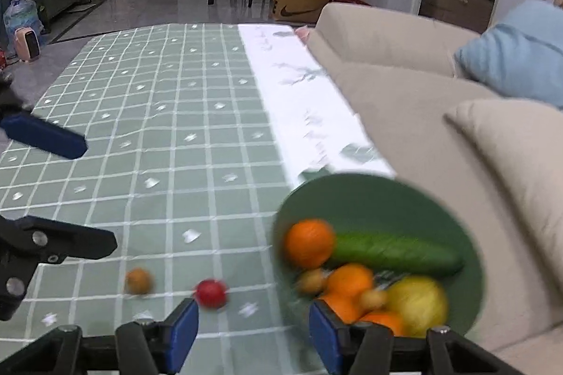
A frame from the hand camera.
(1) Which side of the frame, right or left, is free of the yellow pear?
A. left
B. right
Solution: A
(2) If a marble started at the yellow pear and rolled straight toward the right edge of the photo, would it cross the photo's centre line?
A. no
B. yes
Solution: A
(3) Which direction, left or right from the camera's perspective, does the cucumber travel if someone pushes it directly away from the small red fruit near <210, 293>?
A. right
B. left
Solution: A
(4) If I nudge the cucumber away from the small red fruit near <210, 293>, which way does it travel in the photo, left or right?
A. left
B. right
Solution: B
